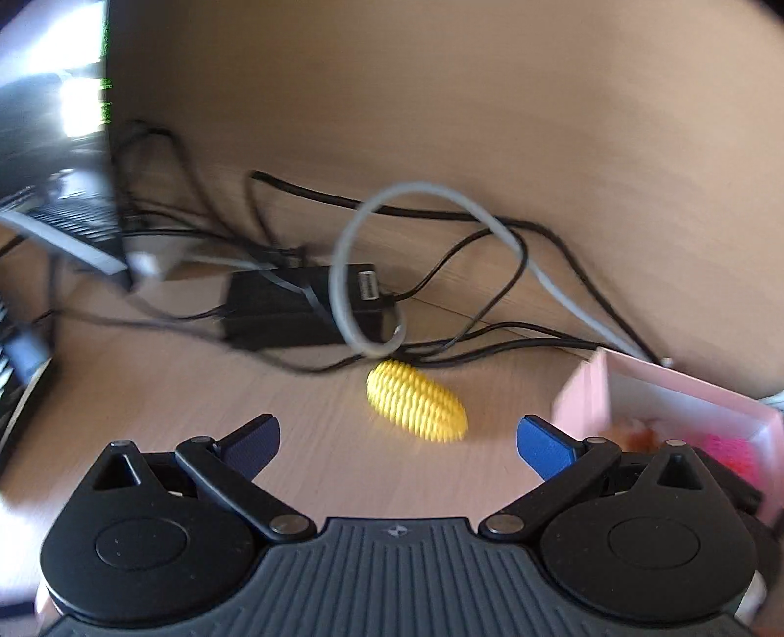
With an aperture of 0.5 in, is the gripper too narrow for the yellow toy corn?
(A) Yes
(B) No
A
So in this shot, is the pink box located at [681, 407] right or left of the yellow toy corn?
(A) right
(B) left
A
